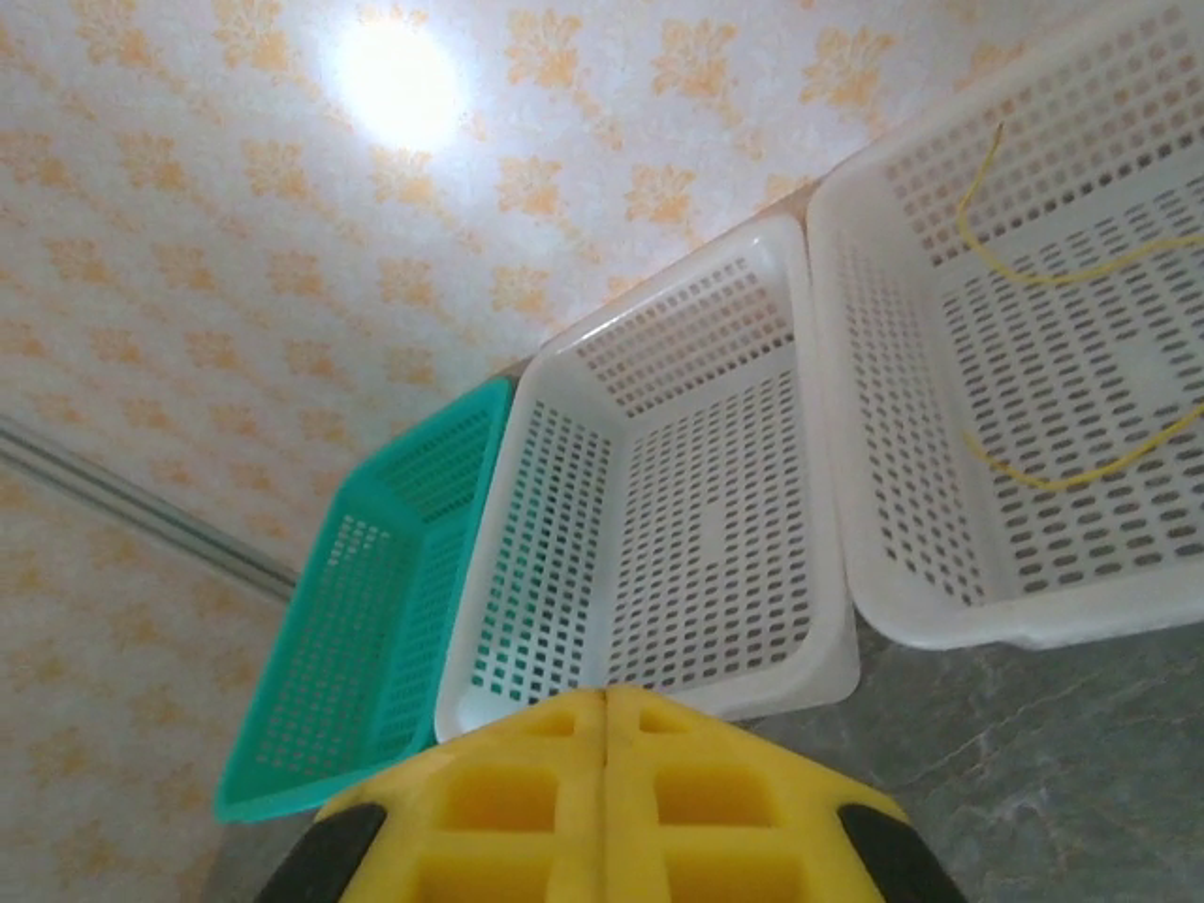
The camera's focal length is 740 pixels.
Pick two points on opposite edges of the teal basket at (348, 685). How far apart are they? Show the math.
Real size ≈ 35.5 cm
Opposite edges: (309, 806), (472, 391)
Apparent size = sqrt((472 - 309)^2 + (806 - 391)^2) = 446 px
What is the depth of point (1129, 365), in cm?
38.6
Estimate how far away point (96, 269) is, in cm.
62.0
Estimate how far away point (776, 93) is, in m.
0.47
